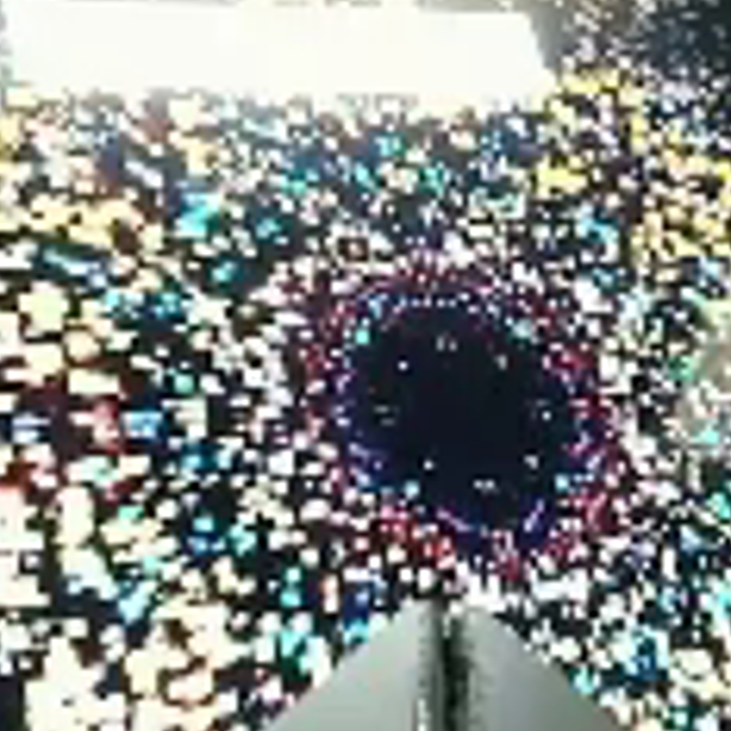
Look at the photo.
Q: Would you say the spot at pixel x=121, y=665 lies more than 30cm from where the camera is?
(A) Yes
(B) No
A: (A)
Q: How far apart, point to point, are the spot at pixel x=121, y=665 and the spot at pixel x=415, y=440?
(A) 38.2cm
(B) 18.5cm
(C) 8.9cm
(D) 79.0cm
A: (B)
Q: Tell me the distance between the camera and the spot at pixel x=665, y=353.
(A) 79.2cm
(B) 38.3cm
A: (A)
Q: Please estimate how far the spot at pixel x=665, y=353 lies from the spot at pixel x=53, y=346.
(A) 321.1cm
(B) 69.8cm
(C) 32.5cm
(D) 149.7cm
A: (C)
